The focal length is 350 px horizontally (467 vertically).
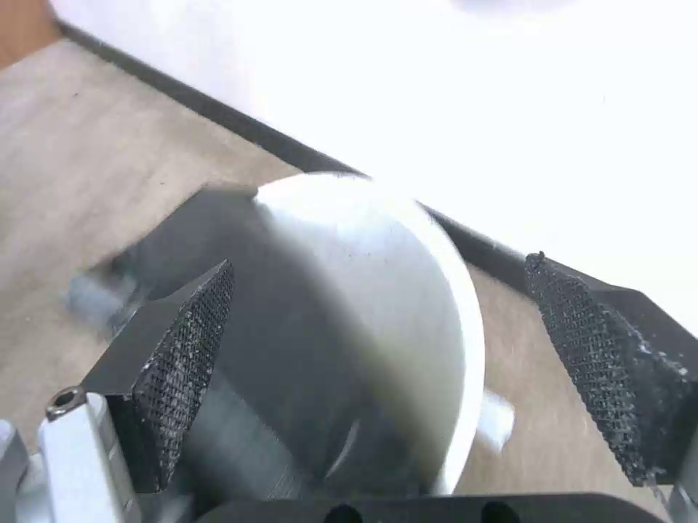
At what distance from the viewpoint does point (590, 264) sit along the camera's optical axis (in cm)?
48.1

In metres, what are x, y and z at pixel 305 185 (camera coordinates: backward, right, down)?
(-0.356, -0.045, -0.057)

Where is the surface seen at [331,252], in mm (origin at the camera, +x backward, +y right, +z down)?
(-379, -20, -7)

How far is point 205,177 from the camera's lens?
0.750m

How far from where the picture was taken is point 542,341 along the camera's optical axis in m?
0.507

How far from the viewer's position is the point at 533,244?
522 mm

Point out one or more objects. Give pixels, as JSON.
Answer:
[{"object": "bin", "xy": [407, 290]}, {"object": "bag", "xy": [241, 284]}]

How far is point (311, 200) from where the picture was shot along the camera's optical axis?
0.363m

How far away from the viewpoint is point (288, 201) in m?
0.357

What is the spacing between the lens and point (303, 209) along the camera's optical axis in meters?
0.363

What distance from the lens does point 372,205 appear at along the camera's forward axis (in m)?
0.362
